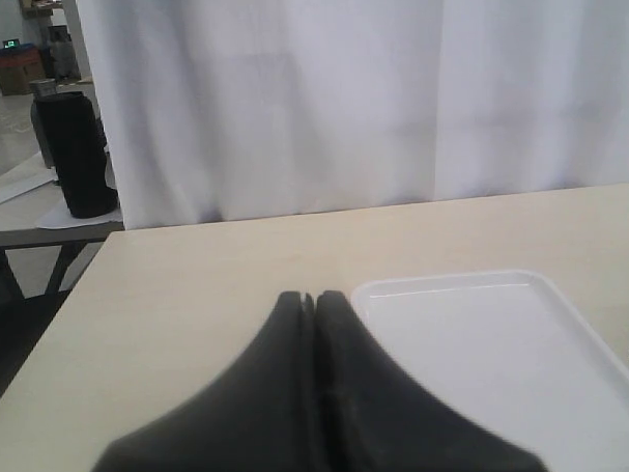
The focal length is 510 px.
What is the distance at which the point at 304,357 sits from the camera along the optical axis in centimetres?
8.6

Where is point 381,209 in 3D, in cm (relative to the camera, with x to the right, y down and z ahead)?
(9.8, -3.9, 74.0)

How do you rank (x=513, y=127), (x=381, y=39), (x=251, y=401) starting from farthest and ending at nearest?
(x=513, y=127), (x=381, y=39), (x=251, y=401)

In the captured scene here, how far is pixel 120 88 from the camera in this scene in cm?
64.2

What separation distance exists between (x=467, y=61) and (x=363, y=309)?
351 mm

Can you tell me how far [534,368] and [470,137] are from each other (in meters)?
0.37

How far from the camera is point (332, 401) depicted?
0.250 ft

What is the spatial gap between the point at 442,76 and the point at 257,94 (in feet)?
0.79

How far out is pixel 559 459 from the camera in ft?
1.14

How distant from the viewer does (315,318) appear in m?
0.10

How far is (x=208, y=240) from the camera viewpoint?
701mm

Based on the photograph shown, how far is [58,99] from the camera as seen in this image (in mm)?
745

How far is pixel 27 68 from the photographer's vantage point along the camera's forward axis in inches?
174.74

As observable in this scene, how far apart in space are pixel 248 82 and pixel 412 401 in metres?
0.62

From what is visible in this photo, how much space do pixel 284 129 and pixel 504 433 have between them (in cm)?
45.2

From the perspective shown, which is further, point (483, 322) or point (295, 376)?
point (483, 322)

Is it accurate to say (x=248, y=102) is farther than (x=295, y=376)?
Yes

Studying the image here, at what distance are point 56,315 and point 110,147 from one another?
0.24 metres

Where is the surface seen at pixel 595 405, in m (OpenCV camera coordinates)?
(0.207, 0.124, 0.384)

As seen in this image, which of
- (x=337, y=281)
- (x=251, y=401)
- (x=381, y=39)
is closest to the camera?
(x=251, y=401)

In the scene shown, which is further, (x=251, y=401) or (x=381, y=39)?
(x=381, y=39)

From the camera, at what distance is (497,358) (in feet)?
1.44

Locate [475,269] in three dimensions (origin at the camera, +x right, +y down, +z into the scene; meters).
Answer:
(0.178, 0.037, 0.569)
